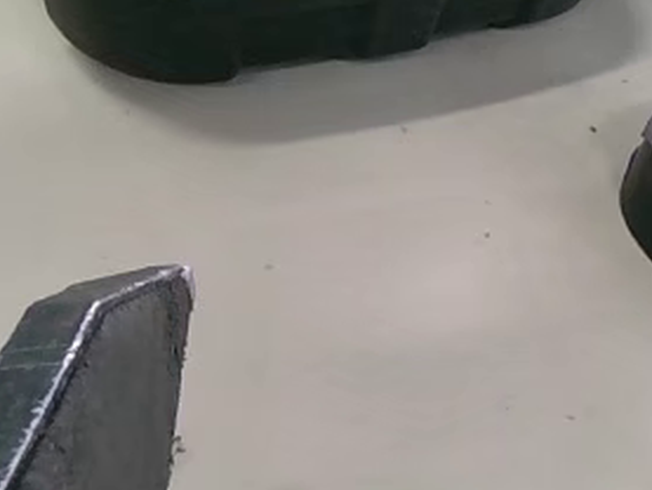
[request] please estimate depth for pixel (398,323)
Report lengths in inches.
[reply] Looks like 6.1 inches.
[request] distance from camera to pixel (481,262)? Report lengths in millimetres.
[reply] Looks like 167 millimetres.
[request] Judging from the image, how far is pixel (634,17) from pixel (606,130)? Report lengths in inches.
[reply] Estimated: 1.9 inches.
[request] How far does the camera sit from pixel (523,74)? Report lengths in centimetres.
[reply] The camera is 20.3 centimetres from pixel (523,74).
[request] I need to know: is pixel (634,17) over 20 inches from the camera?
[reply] nope
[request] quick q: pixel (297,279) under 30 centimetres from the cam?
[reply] yep
